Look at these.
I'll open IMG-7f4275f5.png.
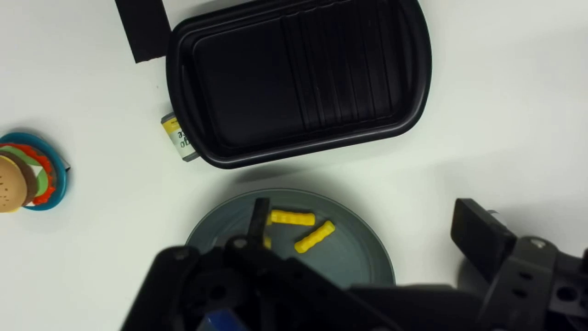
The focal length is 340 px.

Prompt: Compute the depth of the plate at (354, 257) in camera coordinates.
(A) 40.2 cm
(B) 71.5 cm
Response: A

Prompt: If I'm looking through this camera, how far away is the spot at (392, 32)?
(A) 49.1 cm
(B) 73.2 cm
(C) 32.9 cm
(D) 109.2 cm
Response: C

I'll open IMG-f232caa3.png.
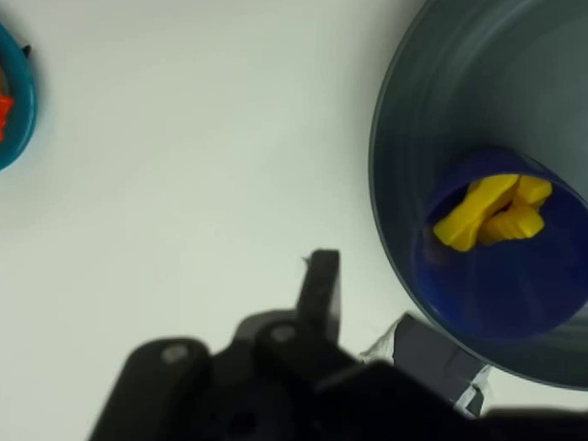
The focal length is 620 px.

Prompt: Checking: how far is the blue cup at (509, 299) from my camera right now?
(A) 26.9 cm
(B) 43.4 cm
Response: A

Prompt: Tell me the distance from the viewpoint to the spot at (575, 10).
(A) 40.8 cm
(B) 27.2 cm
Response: B

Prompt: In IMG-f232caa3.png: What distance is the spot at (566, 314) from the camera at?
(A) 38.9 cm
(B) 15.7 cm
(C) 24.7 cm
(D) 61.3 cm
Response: C

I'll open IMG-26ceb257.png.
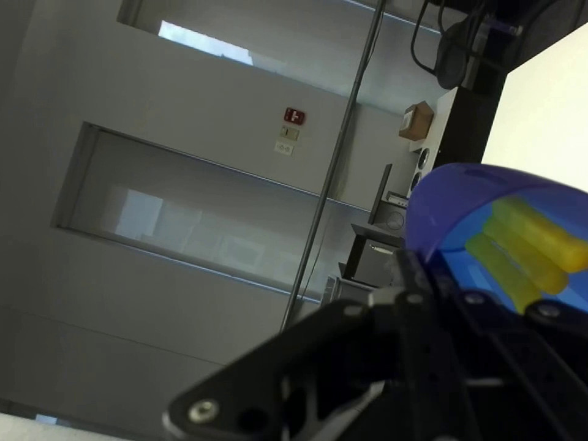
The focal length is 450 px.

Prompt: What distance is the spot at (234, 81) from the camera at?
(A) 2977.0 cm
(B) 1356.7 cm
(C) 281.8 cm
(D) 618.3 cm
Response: C

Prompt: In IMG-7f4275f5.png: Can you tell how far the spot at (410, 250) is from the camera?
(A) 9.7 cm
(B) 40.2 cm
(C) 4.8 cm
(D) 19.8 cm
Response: B

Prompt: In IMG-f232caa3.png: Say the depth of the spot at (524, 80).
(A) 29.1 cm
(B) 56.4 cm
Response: A

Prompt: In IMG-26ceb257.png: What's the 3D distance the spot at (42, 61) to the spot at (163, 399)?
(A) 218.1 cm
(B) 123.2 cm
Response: A

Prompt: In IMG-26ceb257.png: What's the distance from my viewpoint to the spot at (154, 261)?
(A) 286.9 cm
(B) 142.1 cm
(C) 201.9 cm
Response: A

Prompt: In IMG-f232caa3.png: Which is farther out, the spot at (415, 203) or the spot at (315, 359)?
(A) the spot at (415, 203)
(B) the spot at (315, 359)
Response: A

